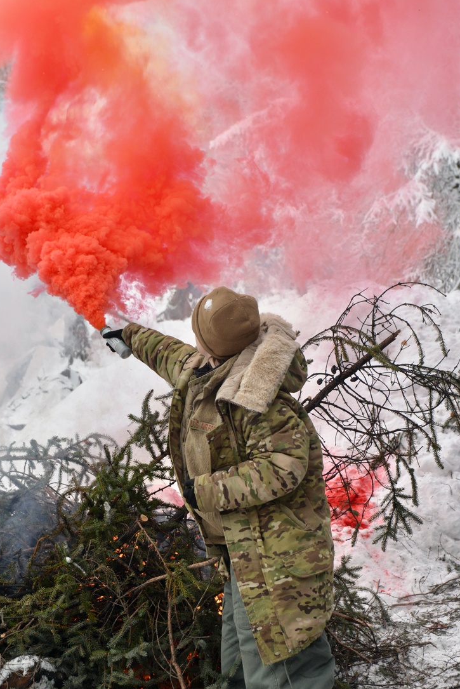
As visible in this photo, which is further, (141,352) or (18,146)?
(18,146)

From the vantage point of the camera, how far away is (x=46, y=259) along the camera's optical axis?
436cm

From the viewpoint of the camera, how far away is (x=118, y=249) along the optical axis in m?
4.66

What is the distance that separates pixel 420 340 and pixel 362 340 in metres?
4.84

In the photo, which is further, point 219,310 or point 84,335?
point 84,335

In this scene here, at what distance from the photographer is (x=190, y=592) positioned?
329cm

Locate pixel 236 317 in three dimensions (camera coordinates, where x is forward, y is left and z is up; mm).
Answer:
(2711, -30, 120)

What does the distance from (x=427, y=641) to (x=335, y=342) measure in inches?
88.5

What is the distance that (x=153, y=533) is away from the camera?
359cm

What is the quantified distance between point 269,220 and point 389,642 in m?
4.21

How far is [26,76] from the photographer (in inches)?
206

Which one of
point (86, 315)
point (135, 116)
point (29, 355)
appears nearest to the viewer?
point (86, 315)

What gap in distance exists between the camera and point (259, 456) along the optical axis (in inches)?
99.1

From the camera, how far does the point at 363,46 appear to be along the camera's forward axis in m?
6.52

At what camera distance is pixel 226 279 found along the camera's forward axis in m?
8.19

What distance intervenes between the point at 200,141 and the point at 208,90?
0.57 meters

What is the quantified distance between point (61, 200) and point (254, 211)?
2202 millimetres

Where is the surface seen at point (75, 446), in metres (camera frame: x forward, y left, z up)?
(4.50, 1.19, -0.78)

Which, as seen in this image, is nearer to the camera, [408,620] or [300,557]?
[300,557]

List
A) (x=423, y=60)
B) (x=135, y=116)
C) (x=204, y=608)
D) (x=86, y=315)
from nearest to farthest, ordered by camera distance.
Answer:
(x=204, y=608)
(x=86, y=315)
(x=135, y=116)
(x=423, y=60)

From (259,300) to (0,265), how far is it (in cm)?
467

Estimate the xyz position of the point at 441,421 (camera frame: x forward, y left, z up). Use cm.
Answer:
(695, -244, -89)

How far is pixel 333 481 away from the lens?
273 inches
